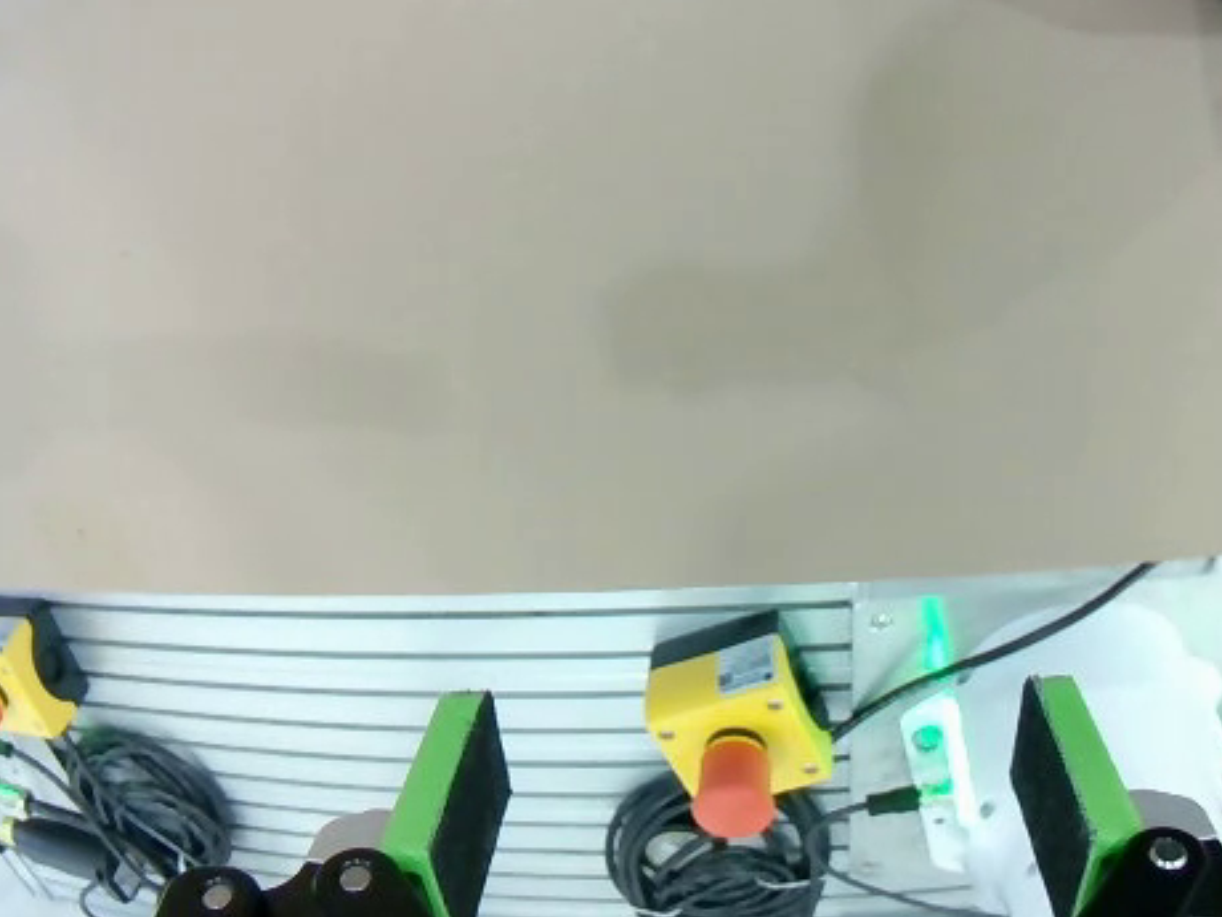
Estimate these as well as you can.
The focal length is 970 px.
1. Across, is the red button seen at column 731, row 804 bigger than 80 millimeters?
no
